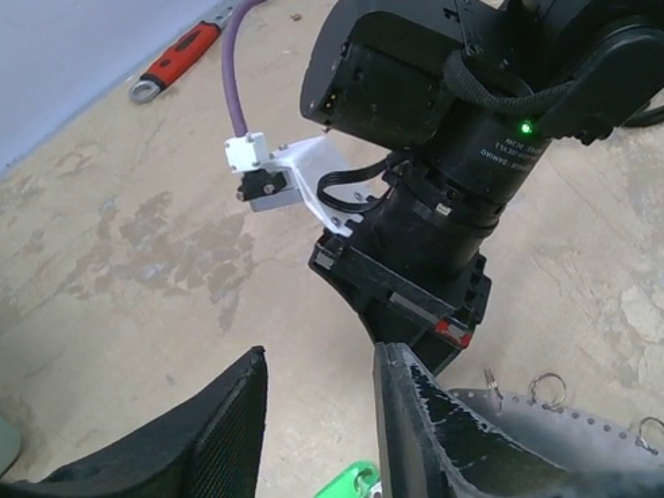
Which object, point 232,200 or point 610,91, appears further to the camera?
point 232,200

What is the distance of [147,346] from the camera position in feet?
1.50

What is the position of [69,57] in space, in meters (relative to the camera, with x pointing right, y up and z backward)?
(-0.293, 0.214, -0.662)

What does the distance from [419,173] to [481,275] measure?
0.282 ft

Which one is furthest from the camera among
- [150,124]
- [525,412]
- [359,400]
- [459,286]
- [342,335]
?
[150,124]

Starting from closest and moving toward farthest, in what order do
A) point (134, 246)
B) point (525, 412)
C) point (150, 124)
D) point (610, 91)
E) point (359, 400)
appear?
point (610, 91), point (525, 412), point (359, 400), point (134, 246), point (150, 124)

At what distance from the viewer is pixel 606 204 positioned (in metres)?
0.45

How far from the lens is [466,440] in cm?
8.9

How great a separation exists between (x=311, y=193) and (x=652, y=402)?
0.835 feet

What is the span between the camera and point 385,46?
233 millimetres

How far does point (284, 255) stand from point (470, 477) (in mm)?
415

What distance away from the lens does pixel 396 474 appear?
102 mm

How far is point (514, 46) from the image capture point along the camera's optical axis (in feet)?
0.81

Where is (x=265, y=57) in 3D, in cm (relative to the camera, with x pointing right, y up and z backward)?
(-7.4, 21.3, -65.3)

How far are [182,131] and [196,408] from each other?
53.8cm

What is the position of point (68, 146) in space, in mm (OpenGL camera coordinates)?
(-279, 108, -627)

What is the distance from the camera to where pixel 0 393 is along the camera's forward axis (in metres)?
0.46

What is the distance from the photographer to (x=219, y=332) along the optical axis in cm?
45.3

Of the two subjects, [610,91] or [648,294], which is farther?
[648,294]

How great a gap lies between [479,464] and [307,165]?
0.26 m

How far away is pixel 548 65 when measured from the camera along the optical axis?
232 millimetres

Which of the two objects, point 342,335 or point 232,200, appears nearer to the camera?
point 342,335

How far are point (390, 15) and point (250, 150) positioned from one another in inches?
4.78
